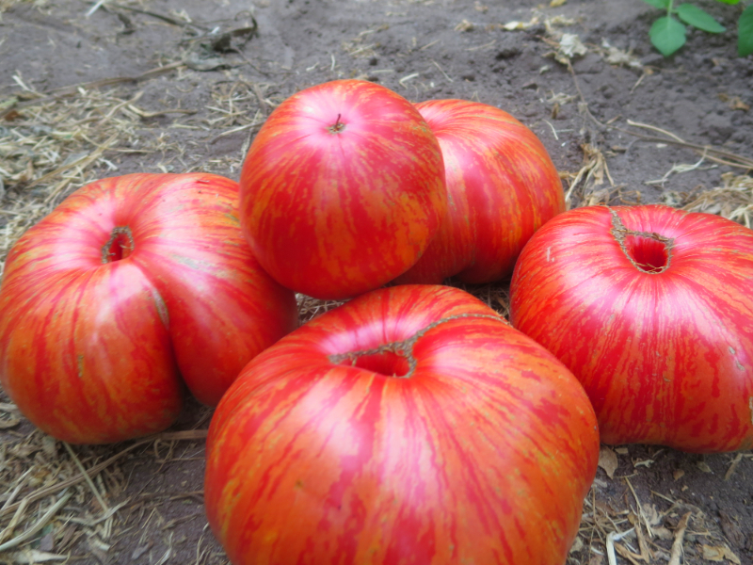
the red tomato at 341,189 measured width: 0.082 metres
